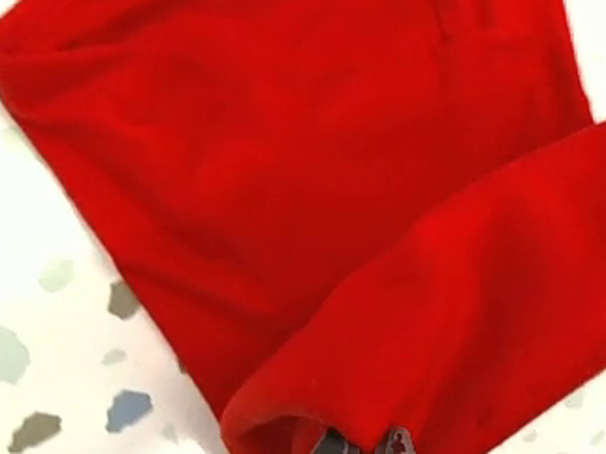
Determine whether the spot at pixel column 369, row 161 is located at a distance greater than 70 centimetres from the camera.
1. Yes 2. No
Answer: 2
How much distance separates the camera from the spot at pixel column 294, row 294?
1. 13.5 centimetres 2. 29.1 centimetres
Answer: 2
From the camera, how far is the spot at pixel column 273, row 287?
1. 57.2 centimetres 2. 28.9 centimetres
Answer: 2
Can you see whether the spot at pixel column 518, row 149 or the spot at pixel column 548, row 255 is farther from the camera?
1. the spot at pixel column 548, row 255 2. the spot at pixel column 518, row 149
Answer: 2
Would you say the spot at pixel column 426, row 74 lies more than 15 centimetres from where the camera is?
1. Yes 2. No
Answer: 1
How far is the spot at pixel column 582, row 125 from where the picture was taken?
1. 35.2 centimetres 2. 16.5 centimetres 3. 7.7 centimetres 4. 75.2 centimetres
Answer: 1
